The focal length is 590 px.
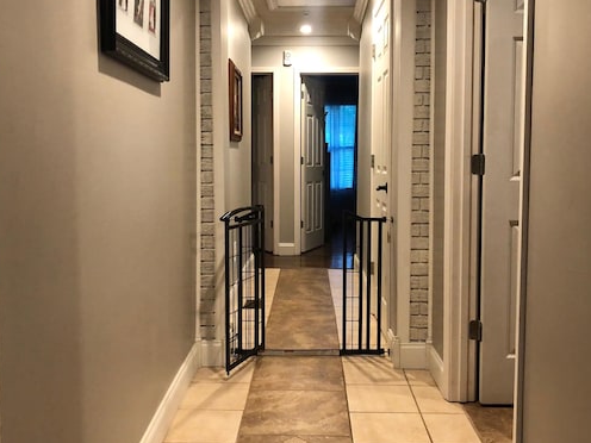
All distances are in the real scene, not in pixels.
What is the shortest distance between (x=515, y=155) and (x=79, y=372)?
2.03 meters

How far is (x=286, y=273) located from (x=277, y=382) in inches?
113

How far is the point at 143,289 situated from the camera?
7.02 ft

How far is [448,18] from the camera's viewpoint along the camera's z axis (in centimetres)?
269

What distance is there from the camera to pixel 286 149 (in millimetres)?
6824

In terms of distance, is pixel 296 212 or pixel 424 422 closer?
pixel 424 422

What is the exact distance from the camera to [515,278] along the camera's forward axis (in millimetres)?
2697

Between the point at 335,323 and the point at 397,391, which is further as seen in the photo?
the point at 335,323

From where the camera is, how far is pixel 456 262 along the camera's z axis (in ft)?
9.02

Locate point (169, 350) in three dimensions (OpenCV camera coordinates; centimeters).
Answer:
(-55, 56, 259)

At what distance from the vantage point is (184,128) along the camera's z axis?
2.89 meters

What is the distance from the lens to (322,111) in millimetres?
7608

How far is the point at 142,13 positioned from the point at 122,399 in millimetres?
1270

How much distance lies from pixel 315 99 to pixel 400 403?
16.8ft

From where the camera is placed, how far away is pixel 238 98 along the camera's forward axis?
175 inches

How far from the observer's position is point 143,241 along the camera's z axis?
2133mm

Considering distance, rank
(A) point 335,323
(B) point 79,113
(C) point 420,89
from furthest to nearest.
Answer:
(A) point 335,323 > (C) point 420,89 > (B) point 79,113

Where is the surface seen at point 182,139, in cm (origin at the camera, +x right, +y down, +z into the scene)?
(-55, -40, 288)

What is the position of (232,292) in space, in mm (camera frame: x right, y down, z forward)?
(-385, 435, 3654)

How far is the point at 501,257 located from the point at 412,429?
855 millimetres

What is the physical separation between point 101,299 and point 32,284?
1.54 feet

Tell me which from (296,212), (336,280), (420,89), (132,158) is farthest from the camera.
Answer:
(296,212)
